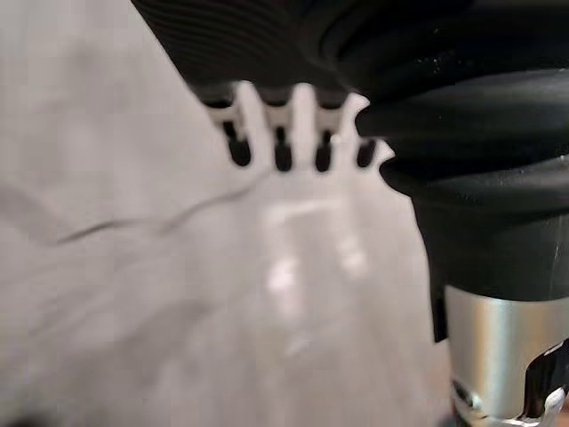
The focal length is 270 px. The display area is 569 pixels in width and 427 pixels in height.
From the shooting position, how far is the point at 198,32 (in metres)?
0.06

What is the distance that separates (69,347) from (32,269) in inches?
5.26

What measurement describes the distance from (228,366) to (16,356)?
1.055 ft

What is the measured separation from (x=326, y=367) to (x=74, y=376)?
0.49 metres

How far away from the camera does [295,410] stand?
1.888ft

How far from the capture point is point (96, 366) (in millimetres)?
422

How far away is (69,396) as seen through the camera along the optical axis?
1.288 feet

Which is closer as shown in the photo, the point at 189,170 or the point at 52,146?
the point at 52,146

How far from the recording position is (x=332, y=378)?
65.0 centimetres

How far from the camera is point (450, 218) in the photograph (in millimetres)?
54

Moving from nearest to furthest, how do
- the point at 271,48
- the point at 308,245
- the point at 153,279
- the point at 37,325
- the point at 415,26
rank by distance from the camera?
the point at 415,26, the point at 271,48, the point at 37,325, the point at 153,279, the point at 308,245

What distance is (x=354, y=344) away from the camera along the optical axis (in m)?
0.72

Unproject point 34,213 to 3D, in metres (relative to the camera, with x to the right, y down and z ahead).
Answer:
(-0.420, -0.012, 0.436)

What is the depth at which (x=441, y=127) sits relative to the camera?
4.7cm

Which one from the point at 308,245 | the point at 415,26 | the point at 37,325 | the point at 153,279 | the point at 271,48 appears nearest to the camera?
the point at 415,26

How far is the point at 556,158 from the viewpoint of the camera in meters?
0.04

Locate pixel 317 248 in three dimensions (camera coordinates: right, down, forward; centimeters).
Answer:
(7.0, 7.7, 76.1)

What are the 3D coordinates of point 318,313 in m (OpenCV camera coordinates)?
(0.066, 0.236, 0.691)

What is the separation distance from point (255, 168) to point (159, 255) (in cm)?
33.0

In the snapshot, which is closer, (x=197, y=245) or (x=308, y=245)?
(x=197, y=245)

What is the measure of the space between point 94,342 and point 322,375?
1.542 feet

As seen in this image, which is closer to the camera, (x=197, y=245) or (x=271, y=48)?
(x=271, y=48)

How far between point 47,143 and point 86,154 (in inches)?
2.26
